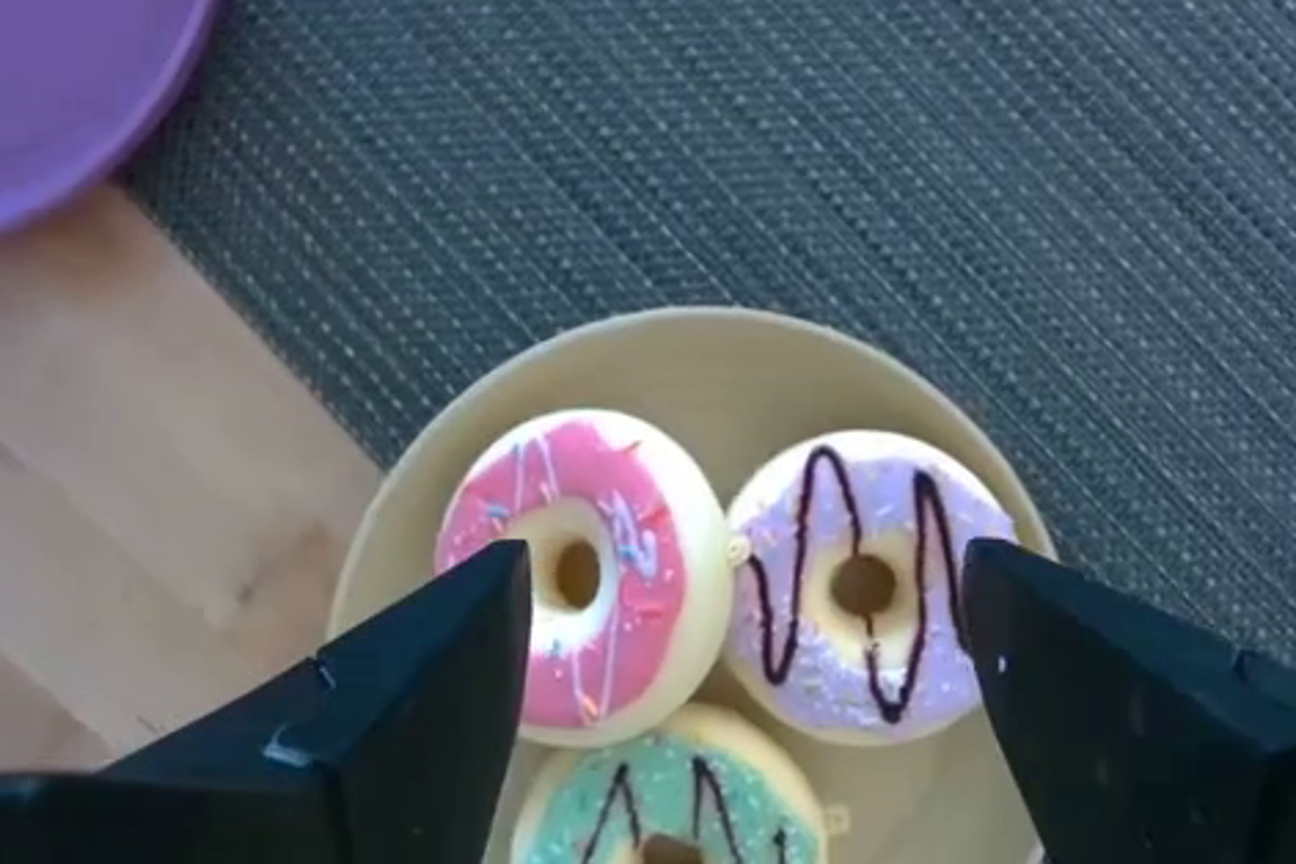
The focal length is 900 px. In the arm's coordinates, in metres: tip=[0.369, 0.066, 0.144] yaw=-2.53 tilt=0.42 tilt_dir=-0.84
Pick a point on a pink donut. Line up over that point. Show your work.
Pink donut: at (579, 576)
Spot straight below the gripper: (751, 543)
Gap right in the picture ≈ -0.044 m
Gap up in the picture ≈ -0.008 m
Picture right, in the arm's axes = (cos(yaw), sin(yaw)) = (cos(-2.53), sin(-2.53)) = (-0.819, -0.574)
Picture up, in the arm's axes = (-sin(yaw), cos(yaw)) = (0.574, -0.819)
Move = gap right * picture right + gap up * picture up = -0.044 * (-0.819, -0.574) + (-0.008) * (0.574, -0.819) = (0.031, 0.032) m
Target = tip + move = (0.369, 0.066) + (0.031, 0.032) = (0.400, 0.098) m
Length of the move = sqrt(0.031^2 + 0.032^2) = 0.045 m
Lined up before moving (within 0.02 m)? 0.045 >= 0.02, so no
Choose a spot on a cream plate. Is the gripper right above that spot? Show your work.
Cream plate: at (403, 507)
Spot straight below the gripper: (751, 543)
Gap right in the picture ≈ -0.094 m
Gap up in the picture ≈ 0.009 m
Picture right, in the arm's axes = (cos(yaw), sin(yaw)) = (cos(-2.53), sin(-2.53)) = (-0.819, -0.574)
Picture up, in the arm's axes = (-sin(yaw), cos(yaw)) = (0.574, -0.819)
Move = gap right * picture right + gap up * picture up = -0.094 * (-0.819, -0.574) + 0.009 * (0.574, -0.819) = (0.082, 0.047) m
Target = tip + move = (0.369, 0.066) + (0.082, 0.047) = (0.451, 0.113) m
Length of the move = sqrt(0.082^2 + 0.047^2) = 0.095 m
Lined up (within 0.02 m)? 0.095 >= 0.02, so no
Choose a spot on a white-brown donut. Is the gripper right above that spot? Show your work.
White-brown donut: at (862, 584)
Spot straight below the gripper: (751, 543)
Gap right in the picture ≈ 0.030 m
Gap up in the picture ≈ -0.011 m
Picture right, in the arm's axes = (cos(yaw), sin(yaw)) = (cos(-2.53), sin(-2.53)) = (-0.819, -0.574)
Picture up, in the arm's axes = (-sin(yaw), cos(yaw)) = (0.574, -0.819)
Move = gap right * picture right + gap up * picture up = 0.030 * (-0.819, -0.574) + (-0.011) * (0.574, -0.819) = (-0.031, -0.008) m
Target = tip + move = (0.369, 0.066) + (-0.031, -0.008) = (0.338, 0.058) m
Length of the move = sqrt((-0.031)^2 + (-0.008)^2) = 0.032 m
Lined up (within 0.02 m)? 0.032 >= 0.02, so no
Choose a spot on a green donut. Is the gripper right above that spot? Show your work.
Green donut: at (667, 840)
Spot straight below the gripper: (751, 543)
Gap right in the picture ≈ -0.022 m
Gap up in the picture ≈ -0.076 m
Picture right, in the arm's axes = (cos(yaw), sin(yaw)) = (cos(-2.53), sin(-2.53)) = (-0.819, -0.574)
Picture up, in the arm's axes = (-sin(yaw), cos(yaw)) = (0.574, -0.819)
Move = gap right * picture right + gap up * picture up = -0.022 * (-0.819, -0.574) + (-0.076) * (0.574, -0.819) = (-0.026, 0.075) m
Target = tip + move = (0.369, 0.066) + (-0.026, 0.075) = (0.343, 0.141) m
Length of the move = sqrt((-0.026)^2 + 0.075^2) = 0.079 m
Lined up (within 0.02 m)? 0.079 >= 0.02, so no
